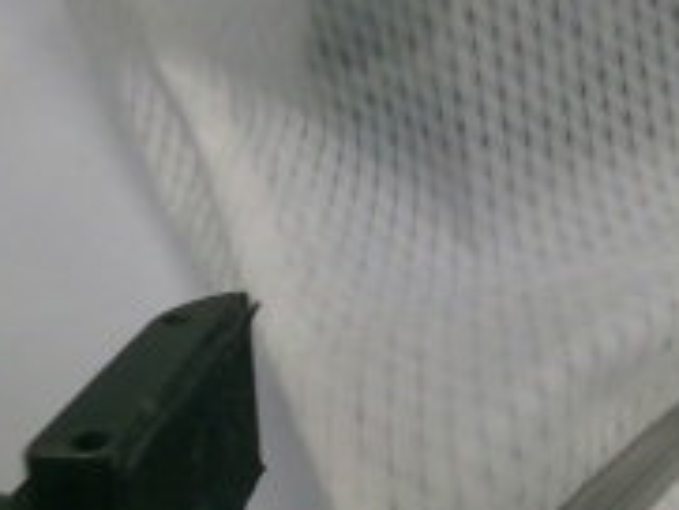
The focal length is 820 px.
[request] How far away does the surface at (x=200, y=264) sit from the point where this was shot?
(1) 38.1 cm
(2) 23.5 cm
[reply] 2
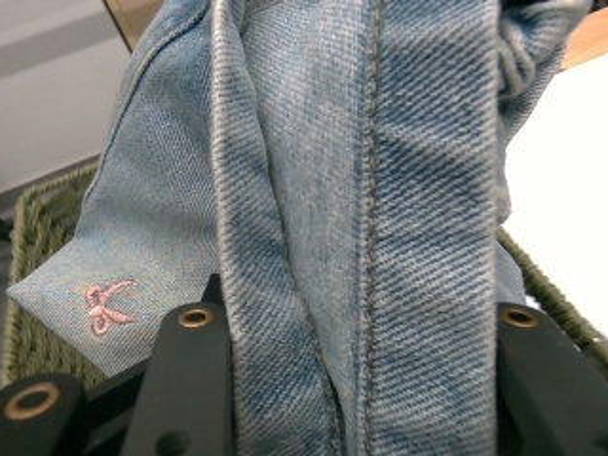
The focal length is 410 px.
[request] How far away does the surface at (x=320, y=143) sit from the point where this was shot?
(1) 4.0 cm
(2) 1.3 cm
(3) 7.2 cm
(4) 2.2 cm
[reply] 3
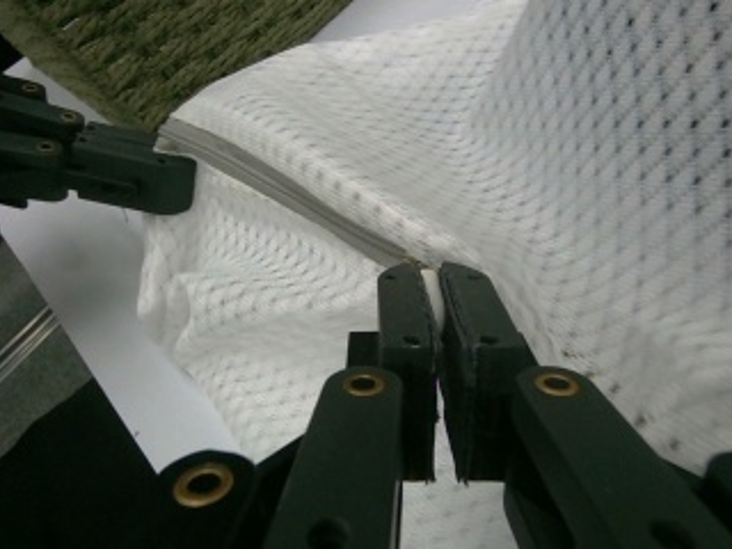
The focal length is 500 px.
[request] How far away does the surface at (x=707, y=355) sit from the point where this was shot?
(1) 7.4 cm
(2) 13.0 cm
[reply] 2
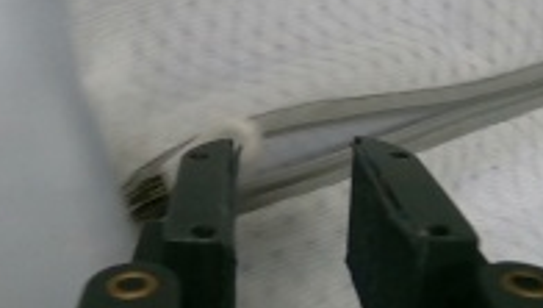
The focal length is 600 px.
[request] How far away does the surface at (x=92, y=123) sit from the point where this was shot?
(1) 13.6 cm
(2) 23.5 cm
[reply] 1
